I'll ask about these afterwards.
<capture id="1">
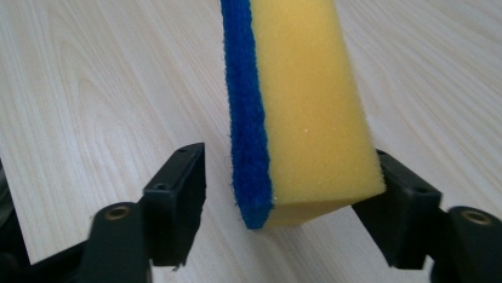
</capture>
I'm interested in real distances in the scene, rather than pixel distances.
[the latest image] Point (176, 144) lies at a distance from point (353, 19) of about 17.4cm.
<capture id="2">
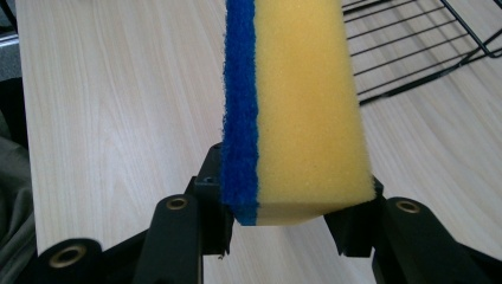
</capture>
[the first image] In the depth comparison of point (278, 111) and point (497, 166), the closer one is point (278, 111).
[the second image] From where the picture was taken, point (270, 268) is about 20.2cm away.
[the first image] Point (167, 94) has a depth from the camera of 19.7cm.
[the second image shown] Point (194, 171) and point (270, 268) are 10.2cm apart.
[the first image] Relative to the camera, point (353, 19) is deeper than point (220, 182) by 4.3cm.
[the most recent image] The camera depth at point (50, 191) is 22.0cm.
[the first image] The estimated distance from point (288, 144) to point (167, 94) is 15.6cm.
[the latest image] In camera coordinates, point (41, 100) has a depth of 25.1cm.
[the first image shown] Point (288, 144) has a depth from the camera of 6.3cm.
